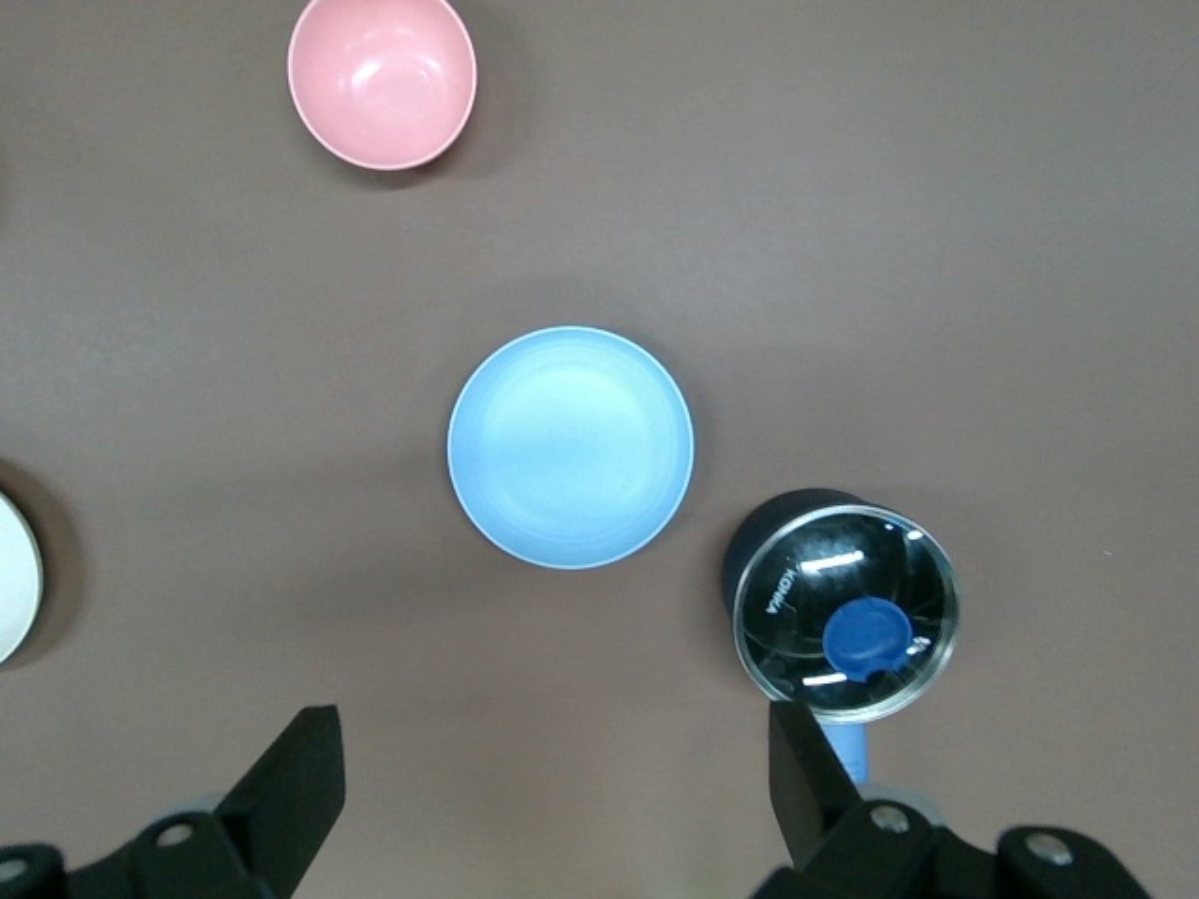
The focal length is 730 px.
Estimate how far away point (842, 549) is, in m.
0.552
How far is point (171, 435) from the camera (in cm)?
61.1
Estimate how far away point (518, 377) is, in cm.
59.7
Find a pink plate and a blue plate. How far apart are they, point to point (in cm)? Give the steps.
Pink plate: at (381, 70), depth ≈ 55.9 cm
Blue plate: at (572, 441), depth ≈ 60.9 cm
Difference across the image ≈ 32.3 cm
Depth difference = 60.9 − 55.9 = 5.0 cm
Total distance = √(difference across the image² + depth difference²) = √(32.3² + 5.0²) = 32.7 cm
